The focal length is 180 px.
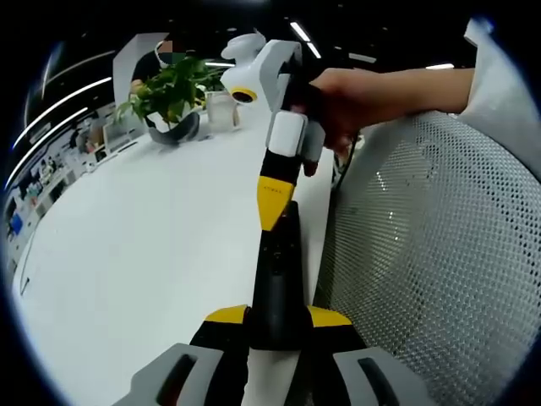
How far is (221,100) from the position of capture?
0.43 metres

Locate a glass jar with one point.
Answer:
[221, 110]

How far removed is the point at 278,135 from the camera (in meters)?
0.11

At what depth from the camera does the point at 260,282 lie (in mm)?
117

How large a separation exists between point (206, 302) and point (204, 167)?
0.888ft

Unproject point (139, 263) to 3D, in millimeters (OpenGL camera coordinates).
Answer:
(-161, -54, -154)

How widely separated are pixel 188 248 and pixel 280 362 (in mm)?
145

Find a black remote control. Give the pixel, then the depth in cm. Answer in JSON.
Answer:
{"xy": [279, 271], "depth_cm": 12.2}

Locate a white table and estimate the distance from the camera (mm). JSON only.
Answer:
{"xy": [144, 254], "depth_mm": 164}

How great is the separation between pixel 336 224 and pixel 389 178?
0.08 metres

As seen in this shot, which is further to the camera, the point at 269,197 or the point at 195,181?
the point at 195,181

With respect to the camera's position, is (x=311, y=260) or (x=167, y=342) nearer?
(x=167, y=342)

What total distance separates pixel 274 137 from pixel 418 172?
0.12 meters

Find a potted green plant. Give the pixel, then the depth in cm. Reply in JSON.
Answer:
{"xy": [173, 97], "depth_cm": 39.4}

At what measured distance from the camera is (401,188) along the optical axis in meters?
0.13

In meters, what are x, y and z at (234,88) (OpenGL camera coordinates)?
(-0.044, 0.124, -0.137)

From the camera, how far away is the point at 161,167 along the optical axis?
1.132ft

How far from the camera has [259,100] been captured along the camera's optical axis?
0.15 m

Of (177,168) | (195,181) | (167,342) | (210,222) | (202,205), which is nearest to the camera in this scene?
(167,342)

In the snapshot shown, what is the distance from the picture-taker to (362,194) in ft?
0.57

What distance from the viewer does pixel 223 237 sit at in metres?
0.19
